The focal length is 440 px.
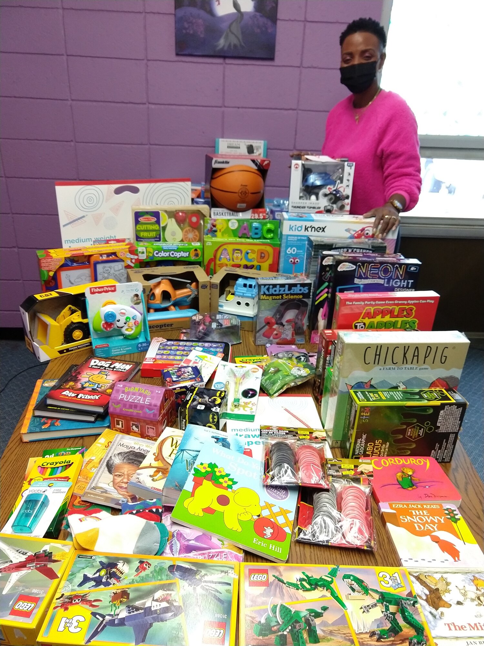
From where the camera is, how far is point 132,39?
2.48 metres

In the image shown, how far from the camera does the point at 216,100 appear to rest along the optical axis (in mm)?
2633

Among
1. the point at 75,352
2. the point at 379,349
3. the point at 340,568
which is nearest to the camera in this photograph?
the point at 340,568

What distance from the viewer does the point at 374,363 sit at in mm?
1055

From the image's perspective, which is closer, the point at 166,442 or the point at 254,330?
the point at 166,442

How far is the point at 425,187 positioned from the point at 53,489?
10.1 ft

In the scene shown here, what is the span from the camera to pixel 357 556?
86 centimetres

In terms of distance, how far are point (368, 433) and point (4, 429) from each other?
201 cm

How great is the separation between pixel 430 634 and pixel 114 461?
0.69 meters

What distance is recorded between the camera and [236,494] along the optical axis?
3.03 ft

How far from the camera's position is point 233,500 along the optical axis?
91 cm

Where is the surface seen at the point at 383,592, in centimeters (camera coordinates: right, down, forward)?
(24, 46, 77)

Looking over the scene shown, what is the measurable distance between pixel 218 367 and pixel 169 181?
972 mm

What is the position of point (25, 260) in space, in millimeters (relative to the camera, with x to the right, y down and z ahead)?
(-1442, -417, 2969)

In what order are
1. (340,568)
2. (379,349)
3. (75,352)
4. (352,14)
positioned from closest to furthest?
(340,568) < (379,349) < (75,352) < (352,14)

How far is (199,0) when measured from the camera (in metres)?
2.39

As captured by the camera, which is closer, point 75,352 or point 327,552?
point 327,552

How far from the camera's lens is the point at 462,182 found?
3145 millimetres

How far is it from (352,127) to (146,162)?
127 centimetres

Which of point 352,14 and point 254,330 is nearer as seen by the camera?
point 254,330

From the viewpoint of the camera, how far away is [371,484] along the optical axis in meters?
0.98

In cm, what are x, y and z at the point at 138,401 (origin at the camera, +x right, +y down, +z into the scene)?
(-25, 19, 107)

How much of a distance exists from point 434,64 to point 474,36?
0.27 m
